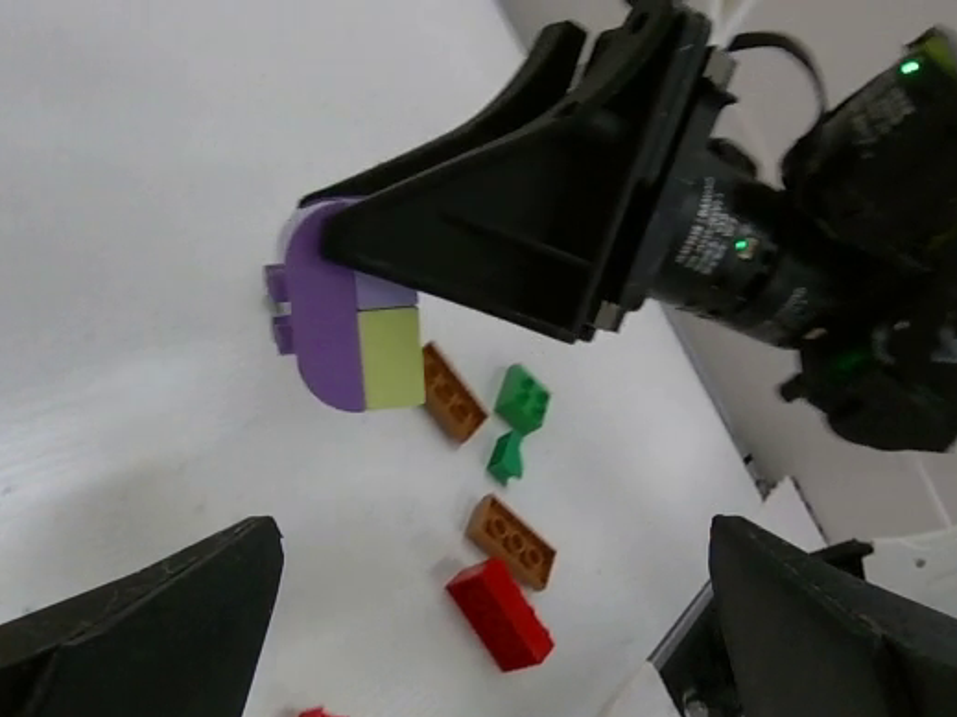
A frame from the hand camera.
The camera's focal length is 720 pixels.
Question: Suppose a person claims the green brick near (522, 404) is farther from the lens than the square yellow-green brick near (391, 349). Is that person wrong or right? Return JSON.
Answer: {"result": "right"}

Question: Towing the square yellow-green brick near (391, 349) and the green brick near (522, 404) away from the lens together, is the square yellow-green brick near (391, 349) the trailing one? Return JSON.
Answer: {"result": "yes"}

